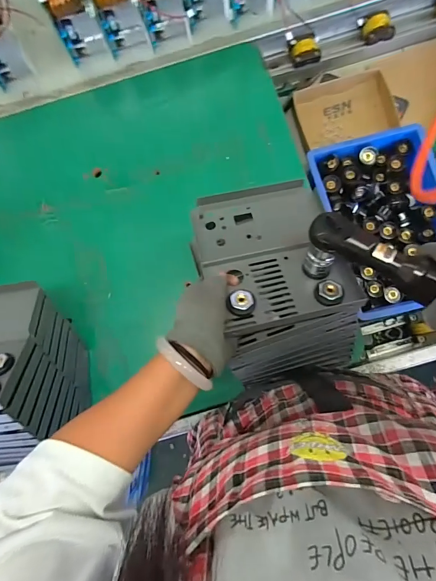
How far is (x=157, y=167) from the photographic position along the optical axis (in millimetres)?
608

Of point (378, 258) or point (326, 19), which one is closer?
point (378, 258)

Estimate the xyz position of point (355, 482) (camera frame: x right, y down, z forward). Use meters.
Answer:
(0.073, 0.101, 0.186)

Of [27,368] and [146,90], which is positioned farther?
[146,90]

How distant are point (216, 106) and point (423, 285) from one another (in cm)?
49.8

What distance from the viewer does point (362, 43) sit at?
63.8cm

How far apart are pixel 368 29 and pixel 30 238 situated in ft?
2.385

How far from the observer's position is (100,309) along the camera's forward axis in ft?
1.879

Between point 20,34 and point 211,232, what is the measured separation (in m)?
0.597

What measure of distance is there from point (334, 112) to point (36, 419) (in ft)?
2.325

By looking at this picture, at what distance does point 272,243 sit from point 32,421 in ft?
1.135

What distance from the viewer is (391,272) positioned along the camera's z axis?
30.9cm

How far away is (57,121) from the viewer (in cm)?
62.9

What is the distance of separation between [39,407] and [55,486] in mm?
194

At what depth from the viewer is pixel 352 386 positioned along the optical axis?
374mm

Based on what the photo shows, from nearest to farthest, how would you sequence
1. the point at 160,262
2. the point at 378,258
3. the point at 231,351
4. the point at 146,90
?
the point at 378,258 < the point at 231,351 < the point at 160,262 < the point at 146,90

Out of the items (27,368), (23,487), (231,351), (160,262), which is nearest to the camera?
(23,487)

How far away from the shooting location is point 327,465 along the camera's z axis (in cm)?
20.5

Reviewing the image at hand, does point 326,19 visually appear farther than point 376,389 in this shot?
Yes

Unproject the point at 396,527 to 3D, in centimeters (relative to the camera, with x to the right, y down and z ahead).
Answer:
(10.1, 13.3, 19.9)

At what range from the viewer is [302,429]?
0.256 metres

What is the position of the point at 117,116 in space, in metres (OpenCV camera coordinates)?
(-0.186, -0.325, 0.638)

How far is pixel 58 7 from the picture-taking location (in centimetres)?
52.9
